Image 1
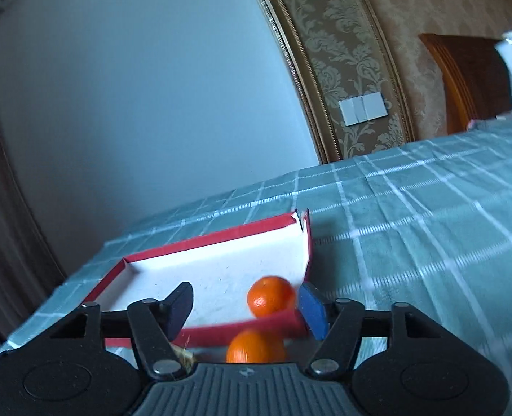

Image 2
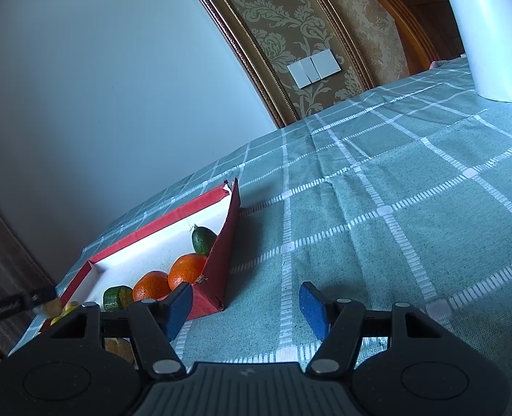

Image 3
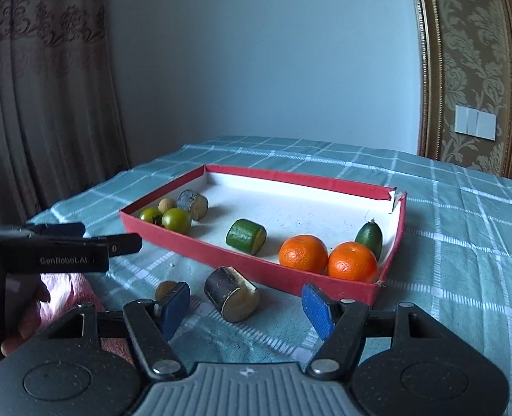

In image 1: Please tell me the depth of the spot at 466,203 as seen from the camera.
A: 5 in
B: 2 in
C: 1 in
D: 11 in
D
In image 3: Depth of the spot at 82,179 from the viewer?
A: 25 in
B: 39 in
B
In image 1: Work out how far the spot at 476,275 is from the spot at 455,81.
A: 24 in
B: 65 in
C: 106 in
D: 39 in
D
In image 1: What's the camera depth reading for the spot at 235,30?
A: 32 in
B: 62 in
A
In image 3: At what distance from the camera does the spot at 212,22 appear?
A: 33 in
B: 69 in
A
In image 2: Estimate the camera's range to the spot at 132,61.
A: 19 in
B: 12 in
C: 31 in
C
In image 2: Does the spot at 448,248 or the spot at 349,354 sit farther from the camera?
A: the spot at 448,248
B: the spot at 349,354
A
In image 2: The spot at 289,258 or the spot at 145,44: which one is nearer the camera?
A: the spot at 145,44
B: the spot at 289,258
B
